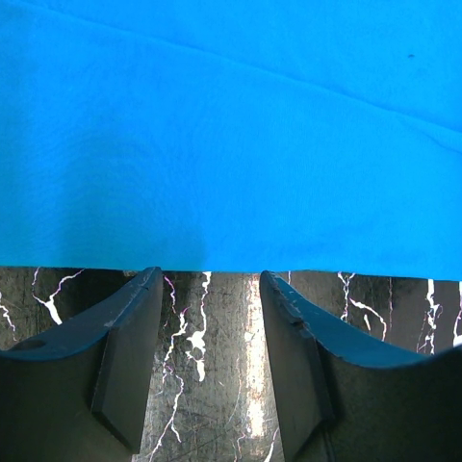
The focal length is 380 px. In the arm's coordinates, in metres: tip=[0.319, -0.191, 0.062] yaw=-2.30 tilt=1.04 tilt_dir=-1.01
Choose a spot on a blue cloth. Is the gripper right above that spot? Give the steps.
Blue cloth: pixel (221, 135)
Spot straight below the gripper: (170, 281)
Offset right in the image ~ 0.026 m
Offset up in the image ~ 0.081 m
Image right, in the arm's axes = (cos(yaw), sin(yaw)) = (cos(-2.30), sin(-2.30)) = (-0.666, -0.746)
Image up, in the arm's axes = (-sin(yaw), cos(yaw)) = (0.746, -0.666)
Move = offset right * image right + offset up * image up = 0.026 * (-0.666, -0.746) + 0.081 * (0.746, -0.666) = (0.043, -0.073) m
Goal = tip + move = (0.319, -0.191) + (0.043, -0.073) = (0.362, -0.264) m
Length of the move = sqrt(0.043**2 + (-0.073)**2) = 0.085 m
Lined up (within 0.02 m)? 0.085 >= 0.02, so no
